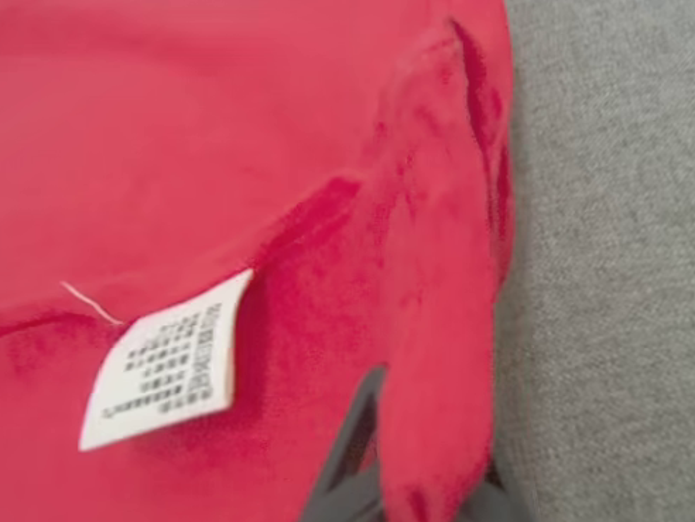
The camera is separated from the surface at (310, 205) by 15 centimetres.
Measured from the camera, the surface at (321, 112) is 18 centimetres away.
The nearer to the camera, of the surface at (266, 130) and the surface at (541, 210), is the surface at (541, 210).
